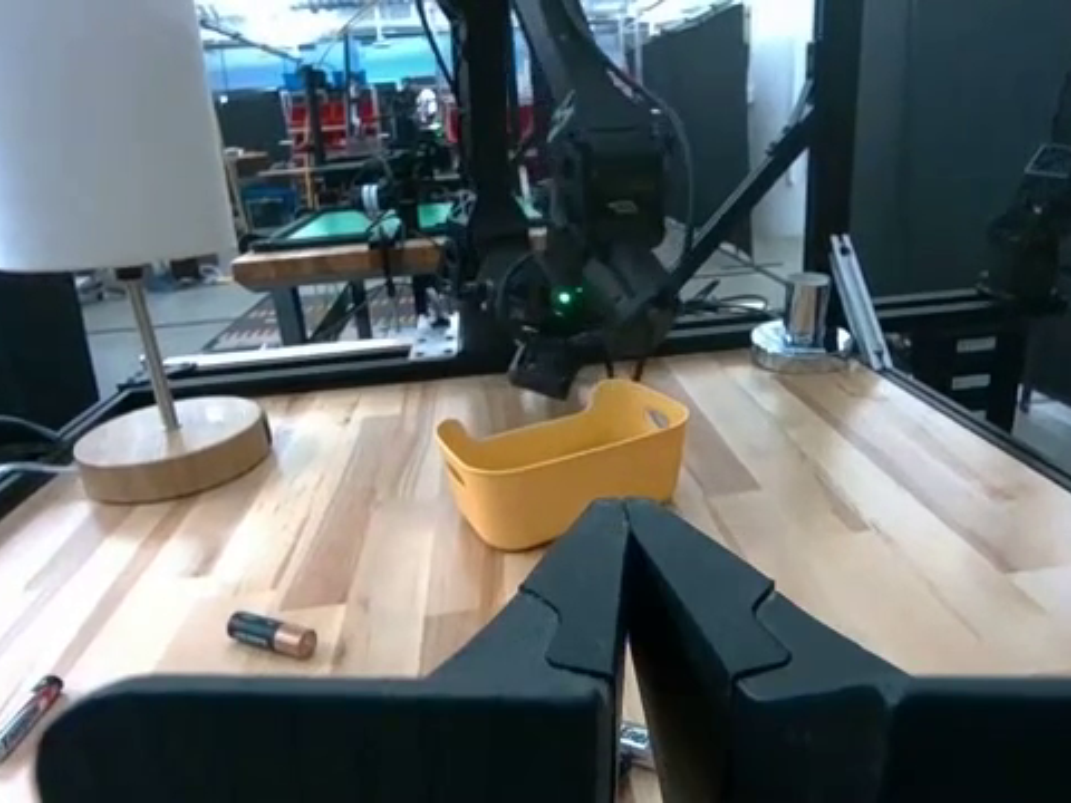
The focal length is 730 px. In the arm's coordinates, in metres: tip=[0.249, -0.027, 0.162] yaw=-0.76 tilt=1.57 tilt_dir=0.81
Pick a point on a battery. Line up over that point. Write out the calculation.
Battery: pixel (288, 639)
Where the gripper would land: below the picture
Offset right in the picture ≈ -0.165 m
Offset up in the picture ≈ 0.205 m
Picture right, in the arm's axes = (cos(yaw), sin(yaw)) = (cos(-0.76), sin(-0.76)) = (0.725, -0.689)
Picture up, in the arm's axes = (-sin(yaw), cos(yaw)) = (0.689, 0.725)
Move = offset right · picture right + offset up · picture up = -0.165 · (0.725, -0.689) + 0.205 · (0.689, 0.725) = (0.022, 0.262) m
New position = tip + move = (0.249, -0.027) + (0.022, 0.262) = (0.271, 0.235) m
Distance to move = √(0.022² + 0.262²) = 0.263 m
Lined up before moving (within 0.02 m)? 0.263 ≥ 0.02, so no
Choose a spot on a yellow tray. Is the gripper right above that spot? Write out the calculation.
Yellow tray: pixel (532, 471)
Where the gripper would land: below the picture
Offset right in the picture ≈ -0.038 m
Offset up in the picture ≈ 0.268 m
Picture right, in the arm's axes = (cos(yaw), sin(yaw)) = (cos(-0.76), sin(-0.76)) = (0.725, -0.689)
Picture up, in the arm's axes = (-sin(yaw), cos(yaw)) = (0.689, 0.725)
Move = offset right · picture right + offset up · picture up = -0.038 · (0.725, -0.689) + 0.268 · (0.689, 0.725) = (0.157, 0.220) m
New position = tip + move = (0.249, -0.027) + (0.157, 0.220) = (0.406, 0.193) m
Distance to move = √(0.157² + 0.220²) = 0.270 m
Lined up (within 0.02 m)? 0.270 ≥ 0.02, so no
